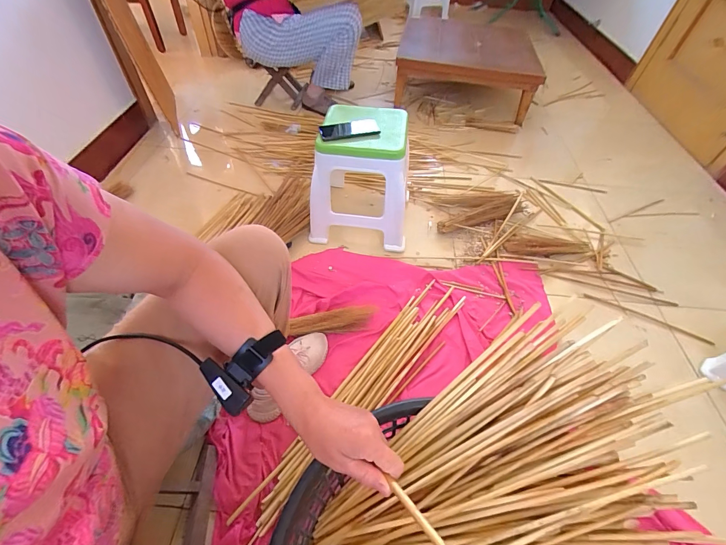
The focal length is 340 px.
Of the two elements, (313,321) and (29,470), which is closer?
(29,470)

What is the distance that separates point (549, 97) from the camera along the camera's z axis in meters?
2.012

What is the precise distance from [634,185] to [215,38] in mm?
2371

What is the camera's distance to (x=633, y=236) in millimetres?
1237

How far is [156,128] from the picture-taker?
4.856ft

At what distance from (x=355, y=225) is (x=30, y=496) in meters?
0.946

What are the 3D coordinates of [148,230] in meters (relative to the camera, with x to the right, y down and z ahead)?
(-0.215, -0.041, 0.338)

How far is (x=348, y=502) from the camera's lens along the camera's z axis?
550 millimetres

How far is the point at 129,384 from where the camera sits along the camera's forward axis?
1.381 feet

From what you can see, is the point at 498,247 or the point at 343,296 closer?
the point at 343,296

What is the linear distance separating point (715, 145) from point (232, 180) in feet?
6.929

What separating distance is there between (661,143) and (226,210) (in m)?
2.032

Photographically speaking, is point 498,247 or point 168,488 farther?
point 498,247

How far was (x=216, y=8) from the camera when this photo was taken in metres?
1.745

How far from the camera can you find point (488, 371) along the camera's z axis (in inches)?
22.14

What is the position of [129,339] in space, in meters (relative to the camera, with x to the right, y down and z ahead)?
(-0.292, 0.084, 0.424)

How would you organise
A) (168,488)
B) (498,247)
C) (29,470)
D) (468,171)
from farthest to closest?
(468,171)
(498,247)
(168,488)
(29,470)

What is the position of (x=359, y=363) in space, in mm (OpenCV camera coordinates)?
(-8, 230, 852)

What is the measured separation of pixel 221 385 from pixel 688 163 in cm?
210.9

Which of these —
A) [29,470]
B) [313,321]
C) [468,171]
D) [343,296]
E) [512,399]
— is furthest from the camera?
[468,171]

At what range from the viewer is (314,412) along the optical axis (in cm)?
36.6

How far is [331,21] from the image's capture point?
1474 millimetres

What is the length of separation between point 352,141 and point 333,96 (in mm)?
1212
